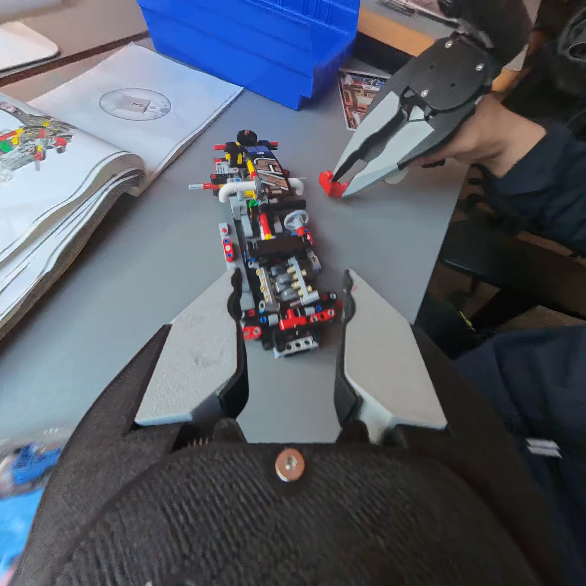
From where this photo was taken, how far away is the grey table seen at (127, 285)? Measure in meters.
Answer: 0.222 m.
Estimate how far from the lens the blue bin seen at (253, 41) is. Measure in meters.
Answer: 0.334 m.
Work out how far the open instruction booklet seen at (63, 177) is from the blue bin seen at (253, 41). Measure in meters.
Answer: 0.305 m.
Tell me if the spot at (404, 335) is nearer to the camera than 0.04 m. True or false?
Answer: False.
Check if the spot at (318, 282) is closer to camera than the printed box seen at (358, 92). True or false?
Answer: True.
